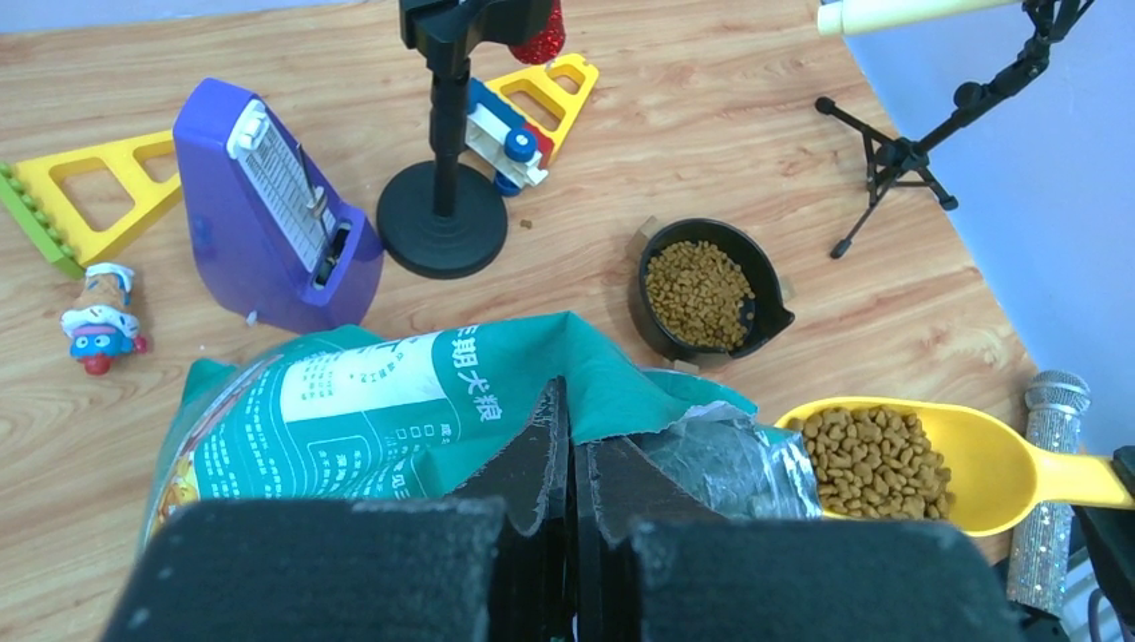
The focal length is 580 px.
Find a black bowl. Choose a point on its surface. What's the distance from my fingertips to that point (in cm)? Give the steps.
Where the fingertips would meet: at (572, 394), depth ≈ 14.9 cm
Black bowl: at (695, 230), depth ≈ 50.8 cm
Forward = object depth - fingertip depth = 50.8 - 14.9 = 35.9 cm
Right of the fingertips ≈ 10.4 cm
Down from the fingertips ≈ -10.1 cm
Total distance = √(forward² + right² + down²) = √(35.9² + 10.4² + (-10.1)²) = 38.7 cm
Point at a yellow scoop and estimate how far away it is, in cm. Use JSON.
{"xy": [1011, 475], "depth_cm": 26.2}
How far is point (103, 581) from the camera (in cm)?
36.5
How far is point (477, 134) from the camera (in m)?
0.502
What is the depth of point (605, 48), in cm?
61.0
